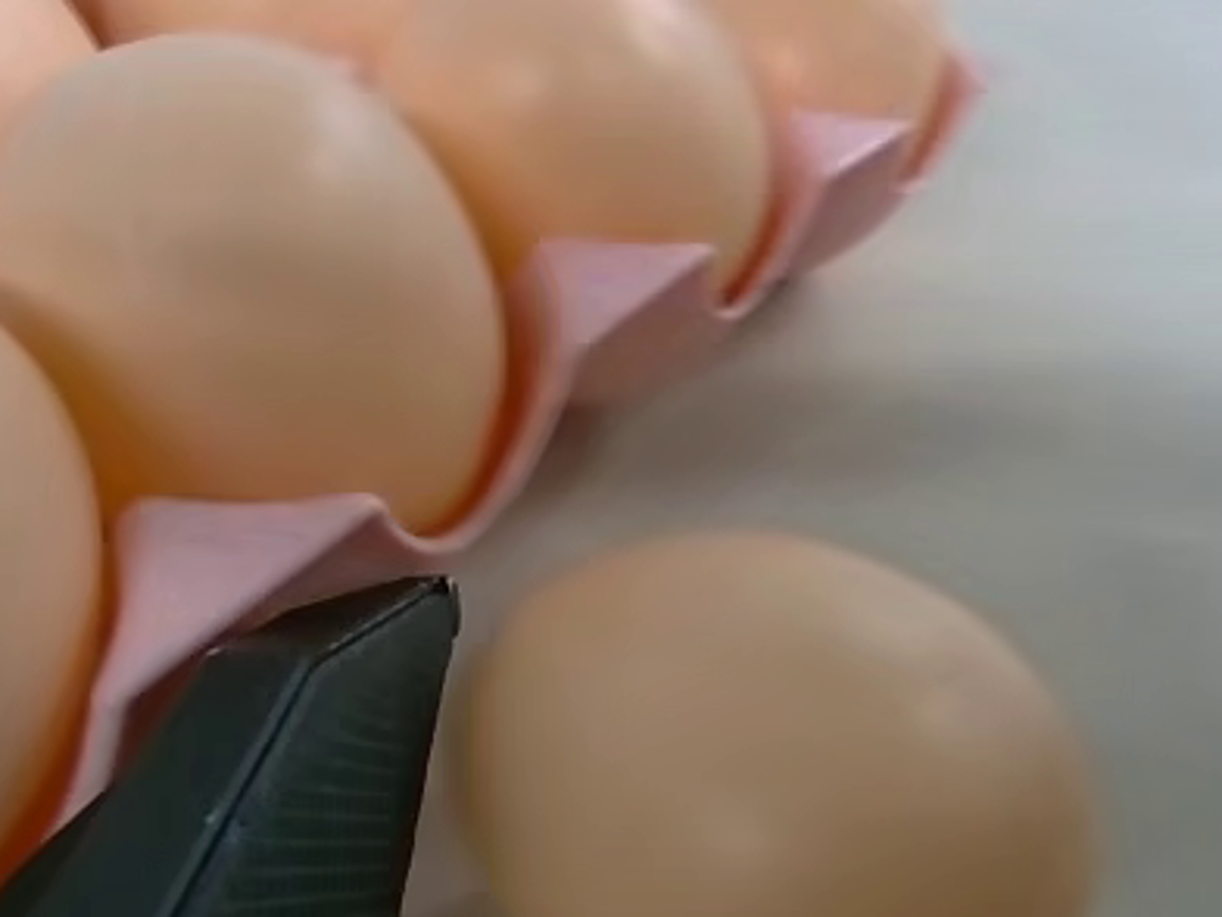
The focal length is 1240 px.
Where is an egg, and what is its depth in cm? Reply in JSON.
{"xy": [777, 809], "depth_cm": 7.9}
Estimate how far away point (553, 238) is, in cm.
11.5
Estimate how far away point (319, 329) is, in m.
0.092
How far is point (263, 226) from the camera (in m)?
0.090
